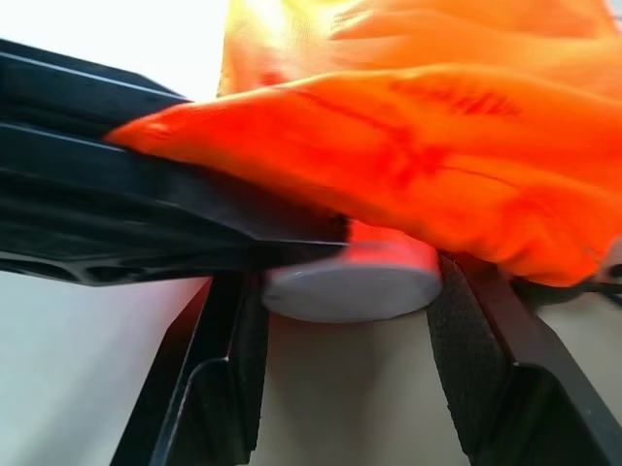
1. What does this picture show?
A close-up of black gripper fingers around a round, pale-faced object, with bright orange fabric-like material and a black ribbed part above it.
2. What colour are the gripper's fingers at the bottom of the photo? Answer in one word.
Black
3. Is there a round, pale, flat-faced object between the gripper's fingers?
Yes, a round, pale, flat-faced object is between the gripper's fingers.
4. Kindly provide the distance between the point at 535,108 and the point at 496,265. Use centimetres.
around 2.8 cm
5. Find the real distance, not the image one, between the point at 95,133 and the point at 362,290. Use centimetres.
around 5.5 cm
